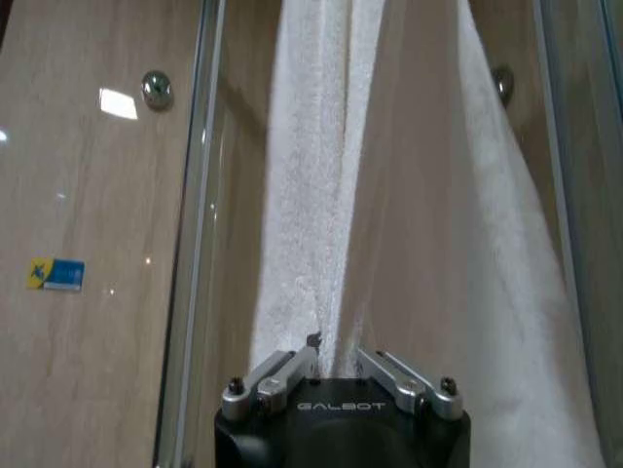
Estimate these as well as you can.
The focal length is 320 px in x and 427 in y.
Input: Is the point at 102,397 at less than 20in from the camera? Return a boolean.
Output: False
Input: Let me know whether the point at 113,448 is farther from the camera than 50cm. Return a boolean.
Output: True
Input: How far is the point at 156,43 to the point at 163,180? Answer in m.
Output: 0.361m
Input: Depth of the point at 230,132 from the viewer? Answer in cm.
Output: 108.3cm
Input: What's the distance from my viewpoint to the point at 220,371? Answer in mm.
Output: 937mm
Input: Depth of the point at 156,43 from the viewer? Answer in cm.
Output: 103.8cm
